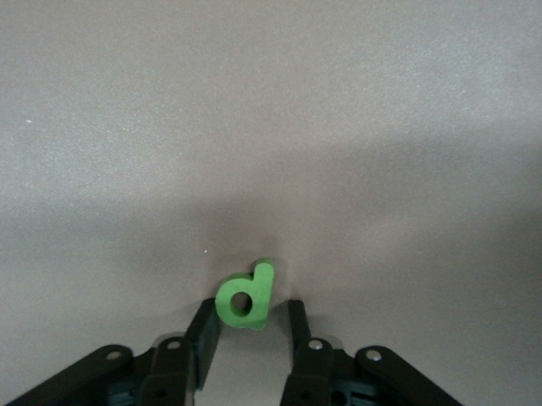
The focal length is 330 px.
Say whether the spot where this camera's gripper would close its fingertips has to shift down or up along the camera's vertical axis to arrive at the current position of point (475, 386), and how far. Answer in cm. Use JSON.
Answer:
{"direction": "down", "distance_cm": 2.5}

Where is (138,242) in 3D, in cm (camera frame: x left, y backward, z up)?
(6.2, -15.0, -1.6)

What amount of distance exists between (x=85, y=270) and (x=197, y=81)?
0.10 m

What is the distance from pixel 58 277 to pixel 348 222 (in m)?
0.14

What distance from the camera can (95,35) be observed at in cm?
13.7

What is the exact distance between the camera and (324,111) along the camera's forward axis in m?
0.14

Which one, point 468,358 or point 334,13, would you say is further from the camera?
point 468,358

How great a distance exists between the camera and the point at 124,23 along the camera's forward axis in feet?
0.45

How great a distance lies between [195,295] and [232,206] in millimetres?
46

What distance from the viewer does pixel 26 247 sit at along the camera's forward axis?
0.15m

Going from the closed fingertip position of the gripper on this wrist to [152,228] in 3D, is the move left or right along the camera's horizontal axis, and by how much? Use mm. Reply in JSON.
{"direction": "left", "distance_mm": 45}

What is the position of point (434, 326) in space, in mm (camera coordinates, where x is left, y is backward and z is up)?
(-76, -153, -57)

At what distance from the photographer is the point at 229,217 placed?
0.484 ft

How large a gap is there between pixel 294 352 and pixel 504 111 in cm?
13.3

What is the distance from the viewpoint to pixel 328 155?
0.14 meters

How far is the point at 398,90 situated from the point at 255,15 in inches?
2.66

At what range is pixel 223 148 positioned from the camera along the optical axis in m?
0.14

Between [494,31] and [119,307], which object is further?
[119,307]

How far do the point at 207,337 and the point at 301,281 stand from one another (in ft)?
0.16

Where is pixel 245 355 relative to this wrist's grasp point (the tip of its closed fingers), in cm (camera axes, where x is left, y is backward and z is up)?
(0.3, 0.7, -0.9)

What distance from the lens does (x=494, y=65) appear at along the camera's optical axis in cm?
13.6

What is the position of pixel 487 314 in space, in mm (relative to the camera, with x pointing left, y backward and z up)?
(-100, -152, -50)

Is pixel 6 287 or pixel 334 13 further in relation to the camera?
pixel 6 287

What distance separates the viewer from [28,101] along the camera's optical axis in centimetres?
14.2

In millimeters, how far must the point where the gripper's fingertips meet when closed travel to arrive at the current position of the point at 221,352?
18
